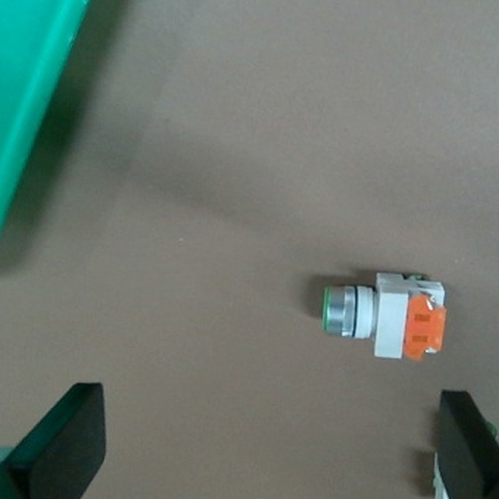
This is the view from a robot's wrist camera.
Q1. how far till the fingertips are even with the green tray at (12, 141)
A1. approx. 12.0 cm

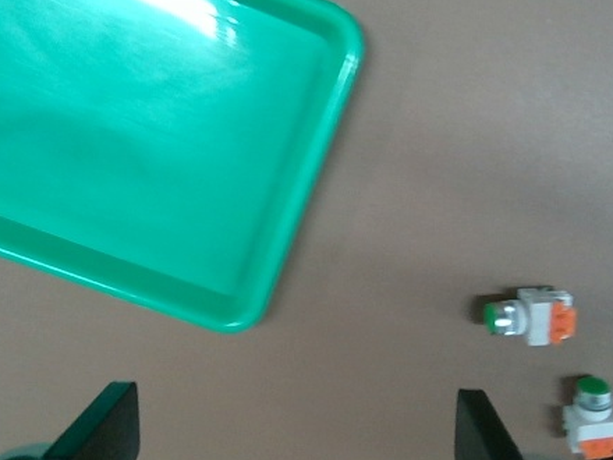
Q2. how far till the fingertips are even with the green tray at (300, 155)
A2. approx. 23.1 cm

